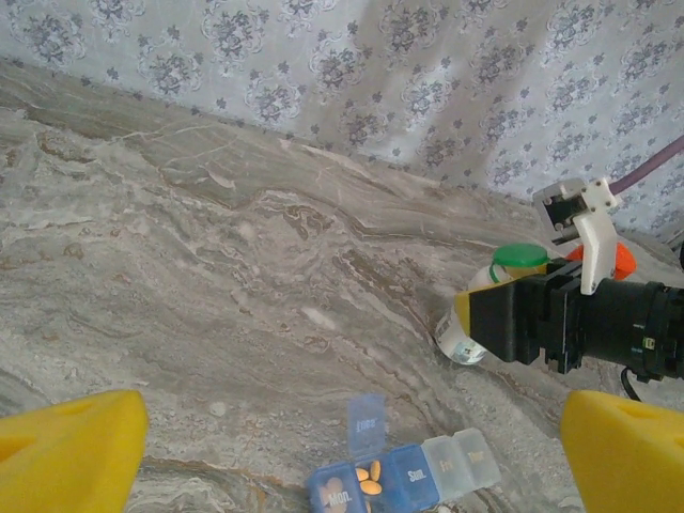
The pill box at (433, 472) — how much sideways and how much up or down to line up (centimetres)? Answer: right 6 / down 19
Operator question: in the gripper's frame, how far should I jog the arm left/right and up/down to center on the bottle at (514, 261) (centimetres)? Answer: right 13 / down 7
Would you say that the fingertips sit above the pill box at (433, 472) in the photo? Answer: yes
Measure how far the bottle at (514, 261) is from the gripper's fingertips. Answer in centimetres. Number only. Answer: 27
